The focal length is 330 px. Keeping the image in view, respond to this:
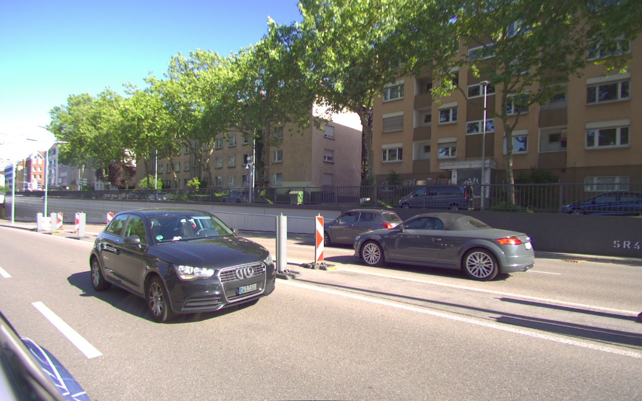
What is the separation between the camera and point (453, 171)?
24.6 m

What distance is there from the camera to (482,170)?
915 inches

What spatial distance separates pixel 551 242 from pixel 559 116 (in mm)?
20969

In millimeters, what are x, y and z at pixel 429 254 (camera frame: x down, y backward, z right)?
(1168, -7276, 2481)

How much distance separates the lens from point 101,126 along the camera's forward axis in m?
53.2

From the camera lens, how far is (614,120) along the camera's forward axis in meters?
20.2

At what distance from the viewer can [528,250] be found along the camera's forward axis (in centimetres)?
622

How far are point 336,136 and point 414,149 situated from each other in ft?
43.0

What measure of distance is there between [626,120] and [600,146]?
6.11 ft

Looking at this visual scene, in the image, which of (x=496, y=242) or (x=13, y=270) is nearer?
(x=496, y=242)

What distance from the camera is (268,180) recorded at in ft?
136

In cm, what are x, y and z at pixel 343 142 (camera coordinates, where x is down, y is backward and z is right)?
(-677, -4119, 336)

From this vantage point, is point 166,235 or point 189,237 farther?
point 166,235

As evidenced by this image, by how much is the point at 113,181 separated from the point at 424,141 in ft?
217

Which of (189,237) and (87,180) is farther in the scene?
(87,180)

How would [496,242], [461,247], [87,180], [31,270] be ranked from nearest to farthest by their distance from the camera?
[496,242], [461,247], [31,270], [87,180]

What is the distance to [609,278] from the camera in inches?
286

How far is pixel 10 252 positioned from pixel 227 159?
36.6 meters

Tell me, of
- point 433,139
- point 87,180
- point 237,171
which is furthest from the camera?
point 87,180

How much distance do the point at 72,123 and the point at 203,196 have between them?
32404 millimetres

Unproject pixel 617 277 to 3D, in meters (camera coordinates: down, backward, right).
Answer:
(1.66, -7.24, 6.54)

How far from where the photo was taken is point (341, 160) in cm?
4089

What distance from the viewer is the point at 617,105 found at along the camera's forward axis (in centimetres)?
2018
